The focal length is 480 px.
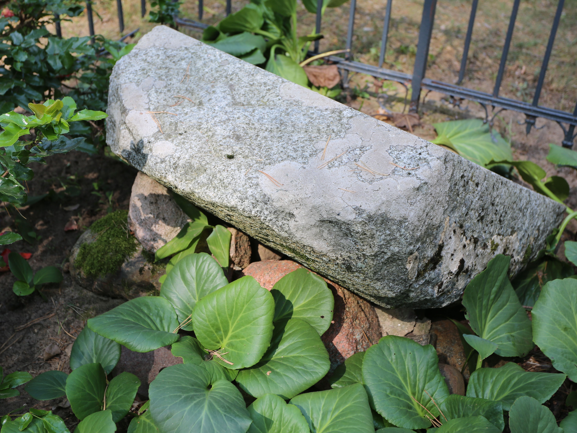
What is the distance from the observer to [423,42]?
3.08 meters

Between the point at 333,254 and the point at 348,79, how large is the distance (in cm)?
199

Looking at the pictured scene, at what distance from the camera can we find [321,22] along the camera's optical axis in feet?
12.1

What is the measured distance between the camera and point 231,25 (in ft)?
9.99

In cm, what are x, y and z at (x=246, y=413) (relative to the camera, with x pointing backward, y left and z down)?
(-154, 14, 64)

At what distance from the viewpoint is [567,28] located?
4.55 metres

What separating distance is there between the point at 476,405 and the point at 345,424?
464mm

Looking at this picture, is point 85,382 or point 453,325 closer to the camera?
point 85,382

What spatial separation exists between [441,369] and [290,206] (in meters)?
0.97

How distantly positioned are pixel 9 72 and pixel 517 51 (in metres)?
3.98

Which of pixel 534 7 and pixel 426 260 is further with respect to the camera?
pixel 534 7

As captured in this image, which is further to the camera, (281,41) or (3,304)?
(281,41)

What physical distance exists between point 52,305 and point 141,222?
59 centimetres

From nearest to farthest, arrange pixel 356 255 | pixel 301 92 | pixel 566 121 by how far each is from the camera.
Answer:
pixel 356 255, pixel 301 92, pixel 566 121

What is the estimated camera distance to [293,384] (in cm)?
168

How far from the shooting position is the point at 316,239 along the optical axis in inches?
67.1

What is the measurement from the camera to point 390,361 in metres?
1.78

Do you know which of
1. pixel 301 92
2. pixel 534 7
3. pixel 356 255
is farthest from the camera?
pixel 534 7

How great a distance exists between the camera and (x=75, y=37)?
2.35 m

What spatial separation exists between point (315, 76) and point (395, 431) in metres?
2.28

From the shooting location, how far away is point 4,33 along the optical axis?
245 cm

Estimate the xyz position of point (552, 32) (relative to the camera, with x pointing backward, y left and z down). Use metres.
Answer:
(-2.83, -1.55, -1.08)

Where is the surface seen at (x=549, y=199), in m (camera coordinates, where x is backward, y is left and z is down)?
(-2.36, -1.27, -0.08)
